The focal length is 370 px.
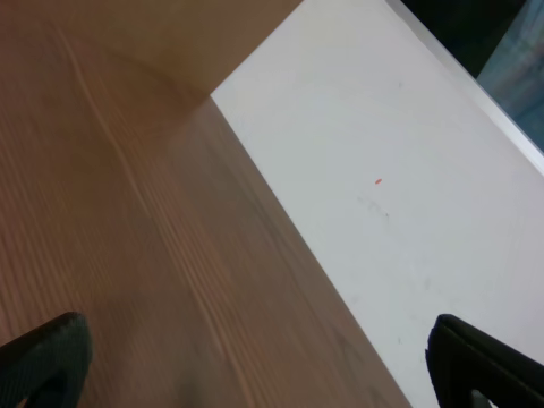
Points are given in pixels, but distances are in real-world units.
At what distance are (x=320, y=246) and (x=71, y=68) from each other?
471mm

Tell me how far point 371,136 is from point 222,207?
0.956ft

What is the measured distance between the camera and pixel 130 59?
57.4 cm

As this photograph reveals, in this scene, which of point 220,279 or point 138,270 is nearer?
point 138,270

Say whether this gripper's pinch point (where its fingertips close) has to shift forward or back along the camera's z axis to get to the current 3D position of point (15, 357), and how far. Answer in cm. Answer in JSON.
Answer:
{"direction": "back", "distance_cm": 2.8}

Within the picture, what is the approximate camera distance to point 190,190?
1.566 feet

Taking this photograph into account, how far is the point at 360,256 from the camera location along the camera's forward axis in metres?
0.639

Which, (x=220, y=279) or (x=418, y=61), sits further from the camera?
(x=418, y=61)

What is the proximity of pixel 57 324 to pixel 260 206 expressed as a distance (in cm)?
53.8

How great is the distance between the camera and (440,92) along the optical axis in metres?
0.590

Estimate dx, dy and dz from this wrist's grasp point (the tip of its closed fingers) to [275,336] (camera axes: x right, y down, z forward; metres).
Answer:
(0.009, 0.119, 0.332)

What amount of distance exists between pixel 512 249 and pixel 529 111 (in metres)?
0.216

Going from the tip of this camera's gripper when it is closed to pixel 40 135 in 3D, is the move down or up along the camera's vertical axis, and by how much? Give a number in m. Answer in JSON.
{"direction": "up", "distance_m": 0.097}

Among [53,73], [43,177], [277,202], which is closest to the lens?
[43,177]

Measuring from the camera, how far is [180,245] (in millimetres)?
391

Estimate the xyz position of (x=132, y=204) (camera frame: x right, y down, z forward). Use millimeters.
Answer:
(-143, 1, 369)

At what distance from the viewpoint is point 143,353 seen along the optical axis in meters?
0.276

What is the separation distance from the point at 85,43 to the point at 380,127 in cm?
46.9

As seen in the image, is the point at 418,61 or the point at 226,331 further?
the point at 418,61

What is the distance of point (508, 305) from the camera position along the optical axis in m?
0.549

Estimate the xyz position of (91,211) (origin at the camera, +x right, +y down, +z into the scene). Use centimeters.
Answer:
(-16.2, 0.7, 32.1)

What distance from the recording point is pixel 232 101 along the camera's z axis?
75.1 centimetres

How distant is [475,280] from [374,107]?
31.7 cm

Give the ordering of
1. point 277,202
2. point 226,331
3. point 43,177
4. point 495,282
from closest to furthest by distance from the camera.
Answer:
point 43,177 → point 226,331 → point 495,282 → point 277,202

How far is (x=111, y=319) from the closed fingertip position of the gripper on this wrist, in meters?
0.218

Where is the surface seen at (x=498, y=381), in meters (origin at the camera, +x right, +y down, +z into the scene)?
(0.043, 0.034, 0.071)

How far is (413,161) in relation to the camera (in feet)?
1.987
